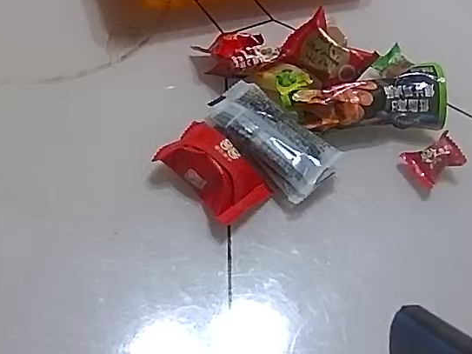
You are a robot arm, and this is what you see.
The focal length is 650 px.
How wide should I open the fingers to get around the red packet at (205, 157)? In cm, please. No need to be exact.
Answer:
3 centimeters.
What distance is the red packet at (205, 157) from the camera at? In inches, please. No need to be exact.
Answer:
15 inches.
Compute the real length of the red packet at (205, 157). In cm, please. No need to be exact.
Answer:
6 centimeters.
